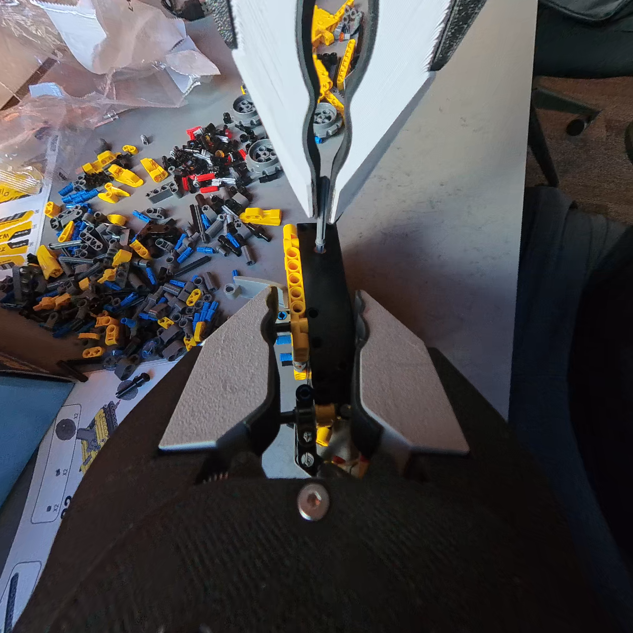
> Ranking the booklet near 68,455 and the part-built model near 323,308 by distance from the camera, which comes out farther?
the booklet
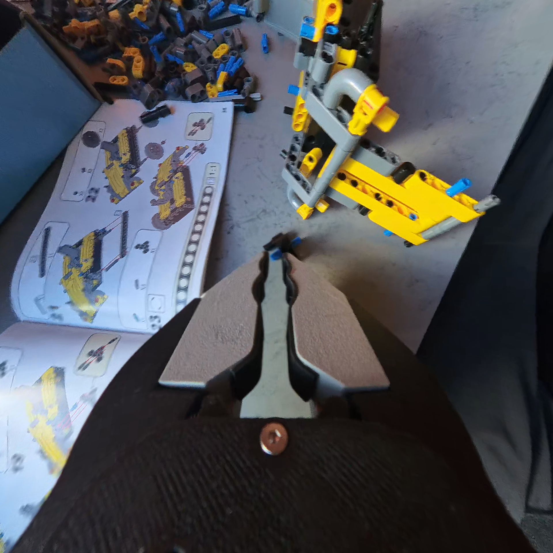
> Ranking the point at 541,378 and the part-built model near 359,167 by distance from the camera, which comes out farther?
the point at 541,378
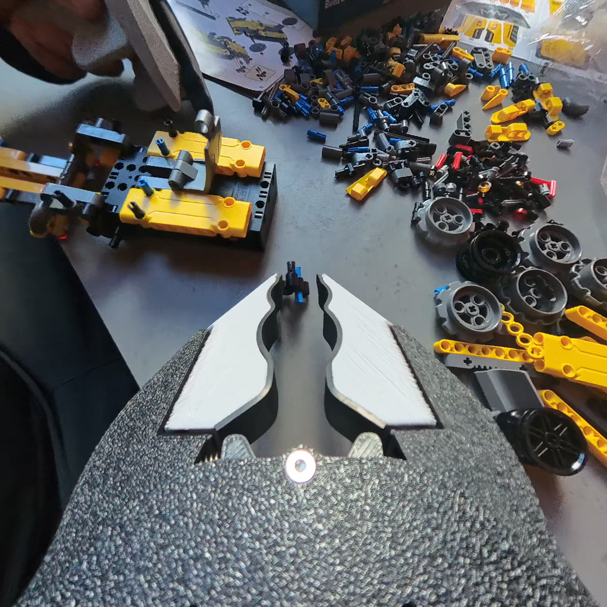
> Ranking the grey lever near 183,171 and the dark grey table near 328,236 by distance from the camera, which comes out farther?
the dark grey table
